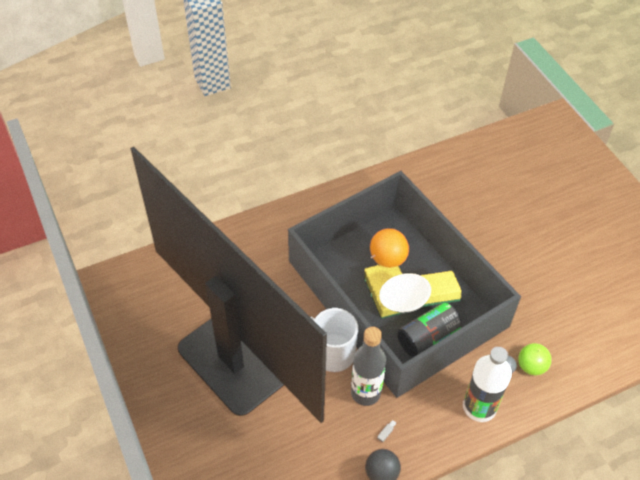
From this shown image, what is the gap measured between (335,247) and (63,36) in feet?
6.916

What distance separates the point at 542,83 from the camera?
2984mm

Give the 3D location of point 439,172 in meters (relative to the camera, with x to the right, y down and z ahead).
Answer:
(0.289, -0.163, 2.056)

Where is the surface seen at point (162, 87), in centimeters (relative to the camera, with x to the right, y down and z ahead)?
(-62.2, -60.2, 336.2)

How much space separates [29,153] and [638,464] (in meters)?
1.908

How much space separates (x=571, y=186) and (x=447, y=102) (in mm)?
1362

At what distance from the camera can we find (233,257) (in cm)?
140.9

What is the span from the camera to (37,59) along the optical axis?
11.320ft

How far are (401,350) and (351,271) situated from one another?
22.1cm

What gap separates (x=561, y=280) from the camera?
187.3cm

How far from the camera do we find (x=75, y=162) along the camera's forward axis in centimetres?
312.3

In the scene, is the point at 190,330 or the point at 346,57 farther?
the point at 346,57

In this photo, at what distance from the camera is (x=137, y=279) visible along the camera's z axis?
1.863 meters

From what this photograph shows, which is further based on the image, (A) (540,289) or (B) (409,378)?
(A) (540,289)

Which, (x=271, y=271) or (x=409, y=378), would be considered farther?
(x=271, y=271)

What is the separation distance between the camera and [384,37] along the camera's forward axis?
355.2 centimetres

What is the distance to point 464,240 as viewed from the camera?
1.786m
